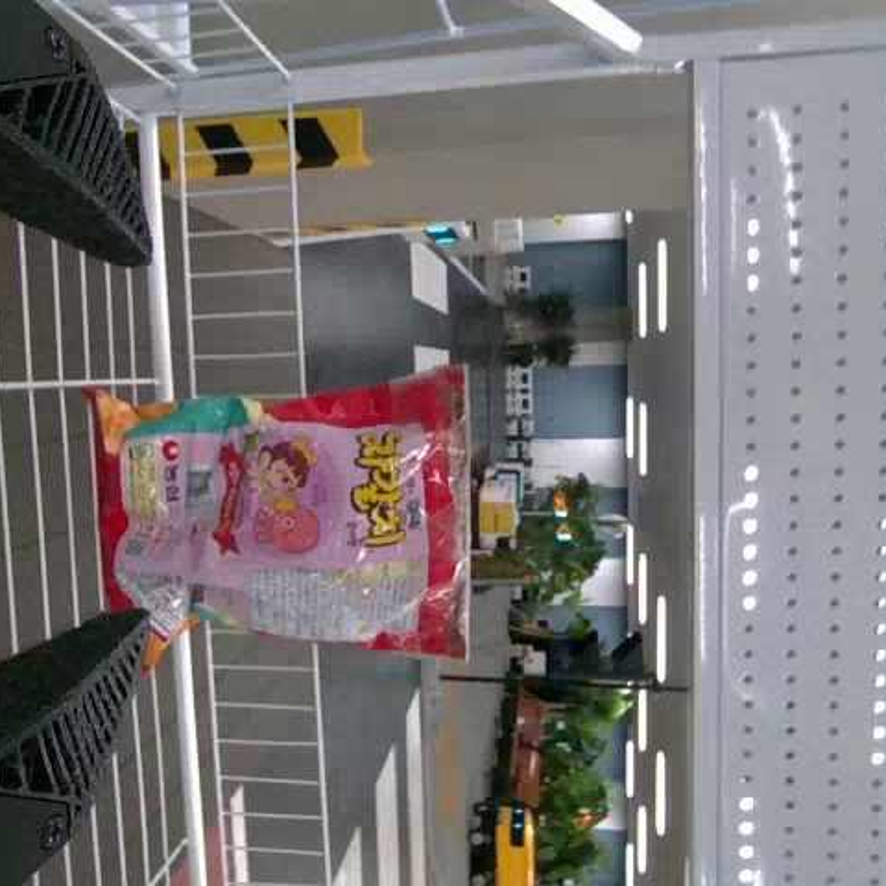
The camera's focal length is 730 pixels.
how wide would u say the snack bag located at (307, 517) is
134mm
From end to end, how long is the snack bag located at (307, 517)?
207mm
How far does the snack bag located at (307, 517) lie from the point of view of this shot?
396mm
